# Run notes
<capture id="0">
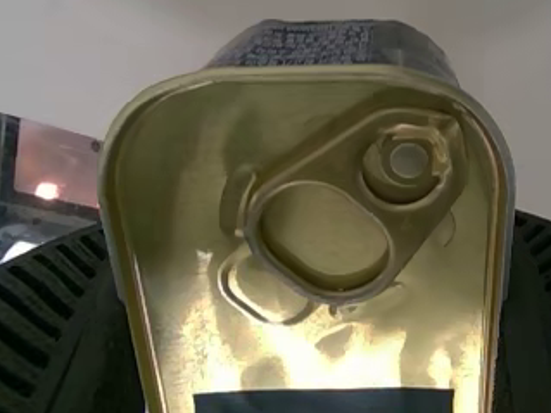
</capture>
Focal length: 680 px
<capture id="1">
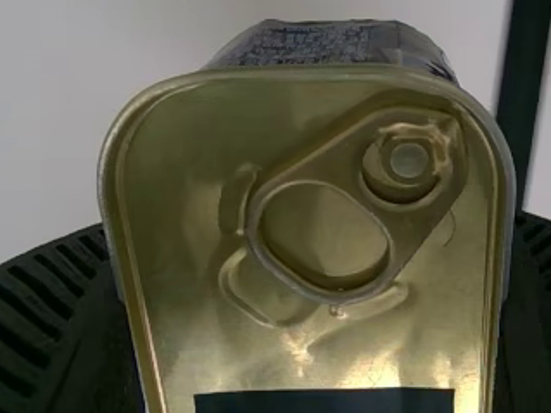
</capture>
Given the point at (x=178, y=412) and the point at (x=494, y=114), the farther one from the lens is the point at (x=494, y=114).
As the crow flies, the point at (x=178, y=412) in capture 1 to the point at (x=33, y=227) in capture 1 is 0.196 m.
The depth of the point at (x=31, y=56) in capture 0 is 0.209 m.
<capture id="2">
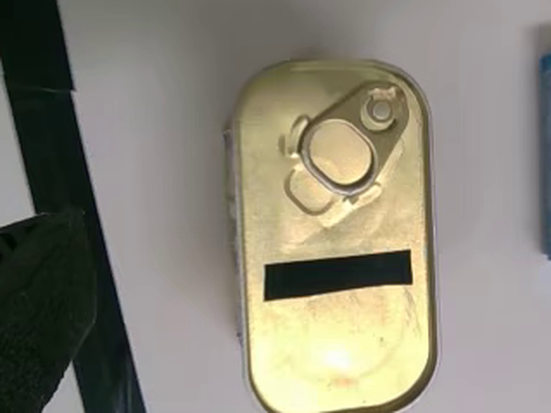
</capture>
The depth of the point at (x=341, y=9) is 0.233 m.
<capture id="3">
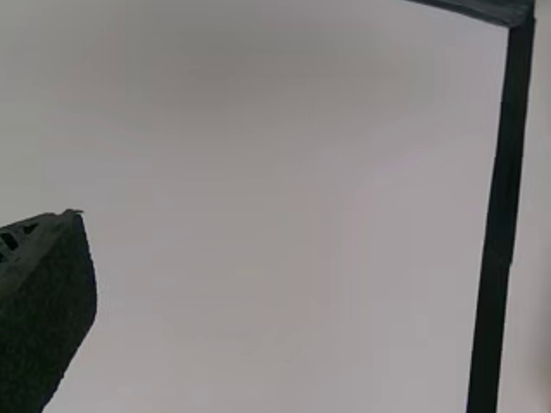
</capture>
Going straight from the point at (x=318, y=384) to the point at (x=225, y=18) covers 0.232 m.
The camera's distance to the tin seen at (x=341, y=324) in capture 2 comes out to 0.186 m.
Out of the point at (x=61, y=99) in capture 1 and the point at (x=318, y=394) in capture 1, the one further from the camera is the point at (x=61, y=99) in capture 1.
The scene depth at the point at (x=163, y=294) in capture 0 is 0.099 m.
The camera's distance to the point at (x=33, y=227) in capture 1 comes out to 0.283 m.
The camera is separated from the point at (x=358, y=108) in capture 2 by 0.182 m.
